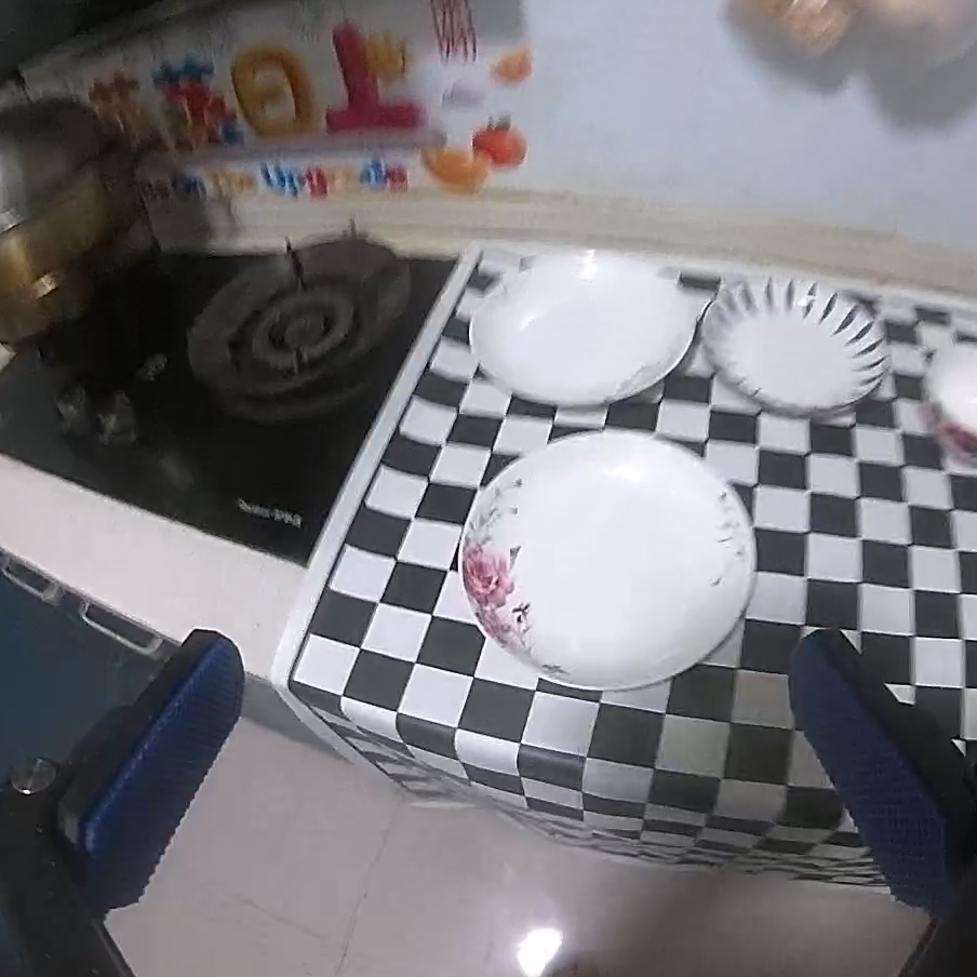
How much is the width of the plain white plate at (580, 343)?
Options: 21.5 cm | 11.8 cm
21.5 cm
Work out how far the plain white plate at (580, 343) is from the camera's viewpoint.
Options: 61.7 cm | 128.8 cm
61.7 cm
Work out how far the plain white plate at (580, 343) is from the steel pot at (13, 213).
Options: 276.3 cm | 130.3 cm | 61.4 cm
61.4 cm
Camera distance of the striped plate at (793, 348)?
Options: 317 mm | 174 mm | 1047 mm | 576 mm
576 mm
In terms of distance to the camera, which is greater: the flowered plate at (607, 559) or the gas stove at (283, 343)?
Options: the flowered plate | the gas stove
the gas stove
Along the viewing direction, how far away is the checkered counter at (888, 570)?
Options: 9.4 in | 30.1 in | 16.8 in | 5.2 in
16.8 in
